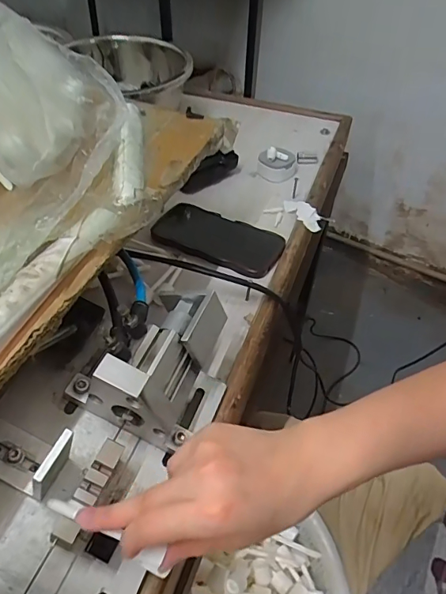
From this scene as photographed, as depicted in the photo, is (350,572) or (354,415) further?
(350,572)

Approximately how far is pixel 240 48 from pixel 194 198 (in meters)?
0.993

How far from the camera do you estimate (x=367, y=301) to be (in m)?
1.550

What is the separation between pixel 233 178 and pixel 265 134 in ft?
0.562

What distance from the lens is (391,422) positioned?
30.3 cm

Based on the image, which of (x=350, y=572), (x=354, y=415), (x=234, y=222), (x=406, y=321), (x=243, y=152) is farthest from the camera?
(x=406, y=321)

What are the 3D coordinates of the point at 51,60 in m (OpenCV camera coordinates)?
(-0.156, -0.216, 0.407)

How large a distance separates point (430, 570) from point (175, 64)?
0.798m

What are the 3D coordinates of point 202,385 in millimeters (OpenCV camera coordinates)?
(-19, 83, 417)

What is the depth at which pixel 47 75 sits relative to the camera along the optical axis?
0.405 metres

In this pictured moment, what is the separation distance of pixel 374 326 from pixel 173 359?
1.277m

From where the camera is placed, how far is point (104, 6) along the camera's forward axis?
5.512 ft

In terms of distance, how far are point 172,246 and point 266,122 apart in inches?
15.60

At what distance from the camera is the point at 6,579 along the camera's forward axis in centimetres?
29.0

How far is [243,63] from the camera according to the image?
1453mm

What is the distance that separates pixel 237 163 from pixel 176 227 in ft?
0.631

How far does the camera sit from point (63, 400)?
0.368 meters

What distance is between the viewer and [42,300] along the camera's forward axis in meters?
0.308

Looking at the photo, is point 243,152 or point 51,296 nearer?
point 51,296

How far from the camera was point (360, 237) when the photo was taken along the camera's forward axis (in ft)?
5.636

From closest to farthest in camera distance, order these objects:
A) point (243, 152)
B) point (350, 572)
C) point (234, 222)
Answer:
point (350, 572), point (234, 222), point (243, 152)

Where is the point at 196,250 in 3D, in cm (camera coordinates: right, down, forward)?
(-3.4, -6.1, 57.7)

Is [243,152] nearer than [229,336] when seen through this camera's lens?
No
